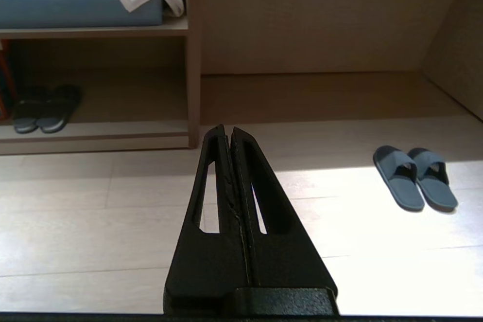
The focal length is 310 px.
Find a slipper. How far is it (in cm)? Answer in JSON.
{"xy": [396, 167], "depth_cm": 100.0}
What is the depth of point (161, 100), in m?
1.218
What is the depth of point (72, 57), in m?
1.371
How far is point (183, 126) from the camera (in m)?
1.104
